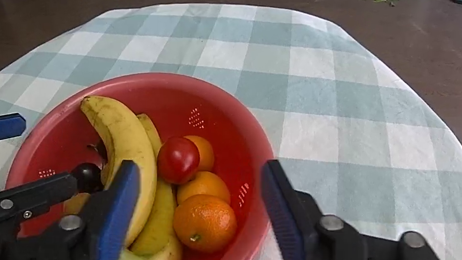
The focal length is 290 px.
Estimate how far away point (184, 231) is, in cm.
15.8
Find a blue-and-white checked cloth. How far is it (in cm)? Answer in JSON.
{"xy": [353, 136], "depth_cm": 24.6}
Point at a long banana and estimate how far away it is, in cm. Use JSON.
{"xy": [119, 128], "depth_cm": 20.1}
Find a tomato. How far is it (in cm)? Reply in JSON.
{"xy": [178, 156], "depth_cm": 19.1}
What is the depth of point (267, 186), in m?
0.103
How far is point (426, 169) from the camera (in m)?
0.206
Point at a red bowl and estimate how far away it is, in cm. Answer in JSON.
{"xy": [180, 104], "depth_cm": 24.9}
